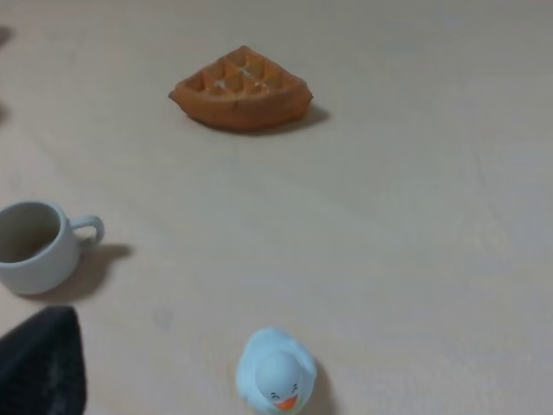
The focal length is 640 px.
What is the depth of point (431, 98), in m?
0.547
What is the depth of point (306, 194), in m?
0.481
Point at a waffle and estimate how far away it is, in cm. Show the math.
Pixel: (243, 92)
Opposite edges: (199, 70), (287, 123)
Span in the image = √((287 - 199)² + (123 - 70)²) = 103 px
Real span ≈ 8.2 cm
Distance = focal length · real span / span in the image = 640 · 8.2 / 103 = 51.0 cm
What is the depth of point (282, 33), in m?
0.608
